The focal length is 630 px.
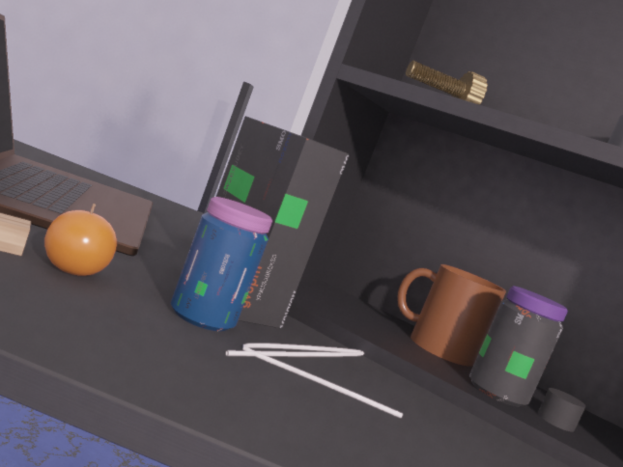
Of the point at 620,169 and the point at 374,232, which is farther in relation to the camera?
the point at 374,232

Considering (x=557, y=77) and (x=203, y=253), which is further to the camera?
(x=557, y=77)

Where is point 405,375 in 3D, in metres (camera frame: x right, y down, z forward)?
(0.100, 0.153, 0.687)

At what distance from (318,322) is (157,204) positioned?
0.525 metres

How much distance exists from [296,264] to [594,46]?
0.465 meters

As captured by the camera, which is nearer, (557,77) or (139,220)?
(557,77)

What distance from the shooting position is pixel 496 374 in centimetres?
66.9

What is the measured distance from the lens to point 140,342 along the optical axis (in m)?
0.508

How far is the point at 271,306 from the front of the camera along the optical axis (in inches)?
26.54

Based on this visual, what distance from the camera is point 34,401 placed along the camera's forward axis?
0.409 metres

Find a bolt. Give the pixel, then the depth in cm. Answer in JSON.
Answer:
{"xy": [459, 89], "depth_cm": 75.8}

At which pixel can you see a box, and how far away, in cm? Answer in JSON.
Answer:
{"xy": [292, 201], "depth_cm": 64.7}

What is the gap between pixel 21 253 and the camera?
0.598 m

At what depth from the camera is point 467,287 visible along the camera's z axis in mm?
749

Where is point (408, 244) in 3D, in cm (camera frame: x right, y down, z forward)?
(13.3, 1.5, 88.5)

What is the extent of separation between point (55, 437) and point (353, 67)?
1432 millimetres

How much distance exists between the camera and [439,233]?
0.866m

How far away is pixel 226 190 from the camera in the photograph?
0.754 m

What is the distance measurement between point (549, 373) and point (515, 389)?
15.9 cm
